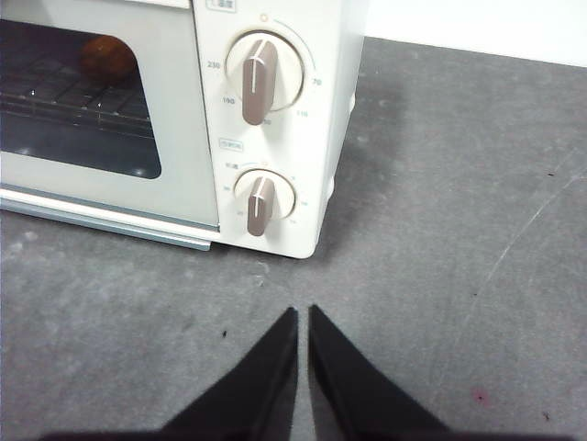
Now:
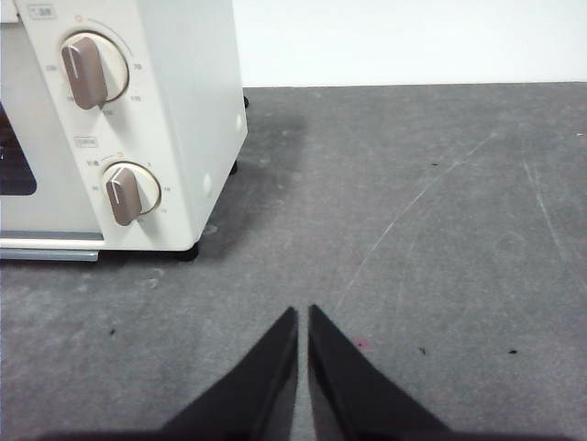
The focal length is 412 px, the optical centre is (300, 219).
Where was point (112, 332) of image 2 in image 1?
[224, 333]
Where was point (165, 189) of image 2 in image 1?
[302, 203]
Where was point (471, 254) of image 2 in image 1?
out of view
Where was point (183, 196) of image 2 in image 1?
[318, 211]
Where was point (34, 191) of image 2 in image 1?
[157, 176]
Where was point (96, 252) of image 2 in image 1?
[209, 242]
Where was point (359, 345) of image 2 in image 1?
[480, 398]
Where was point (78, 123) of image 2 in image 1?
[227, 125]
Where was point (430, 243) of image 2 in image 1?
[550, 282]
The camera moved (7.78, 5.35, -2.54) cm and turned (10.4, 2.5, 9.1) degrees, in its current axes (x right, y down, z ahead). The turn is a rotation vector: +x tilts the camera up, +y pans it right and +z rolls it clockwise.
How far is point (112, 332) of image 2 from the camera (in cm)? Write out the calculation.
Same point in image 1: (224, 333)
Lens distortion: small
Without the rotation = (224, 333) rotated by (-10.4, -2.5, -9.1) degrees = (226, 433)
Parallax in x = 226 - 112 = 114 px
Pixels from centre = 226 - 300 = -74 px
Depth = (focal length * move right - pixels from centre * move ahead) / parallax = (412 * 7.78 - (-74) * (-2.54)) / 114 = (3205.36 - 187.96) / 114 = 3017.4 / 114 = 26.5 cm
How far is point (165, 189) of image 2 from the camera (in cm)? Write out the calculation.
Same point in image 1: (302, 203)
Lens distortion: small
Without the rotation = (302, 203) rotated by (-10.4, -2.5, -9.1) degrees = (287, 279)
Parallax in x = 287 - 165 = 122 px
Pixels from centre = 287 - 300 = -13 px
Depth = (focal length * move right - pixels from centre * move ahead) / parallax = (412 * 7.78 - (-13) * (-2.54)) / 122 = (3205.36 - 33.02) / 122 = 3172.34 / 122 = 26.0 cm
